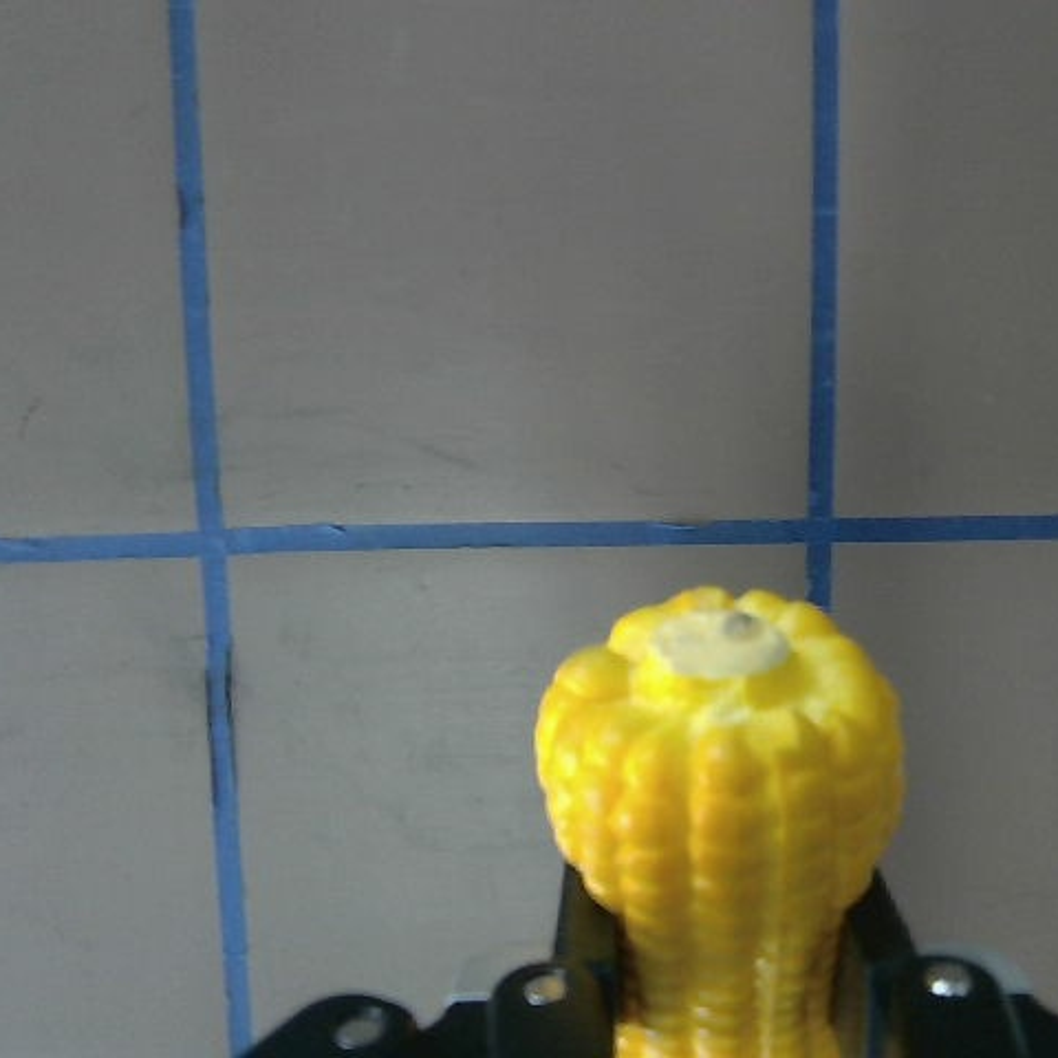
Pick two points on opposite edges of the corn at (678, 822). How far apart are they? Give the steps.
True size ~ 4.5 cm
Opposite edges: (552, 822), (895, 822)
Size in the image = 895 - 552 = 343 px
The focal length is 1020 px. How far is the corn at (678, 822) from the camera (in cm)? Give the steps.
Distance from the camera = focal length * true size / size in the image = 1020 * 4.5 / 343 = 13.4 cm
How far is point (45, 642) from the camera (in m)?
0.406
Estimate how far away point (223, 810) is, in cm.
41.4
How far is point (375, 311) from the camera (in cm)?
38.9
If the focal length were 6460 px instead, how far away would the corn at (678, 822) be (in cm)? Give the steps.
Distance from the camera = focal length * true size / size in the image = 6460 * 4.5 / 343 = 84.8 cm
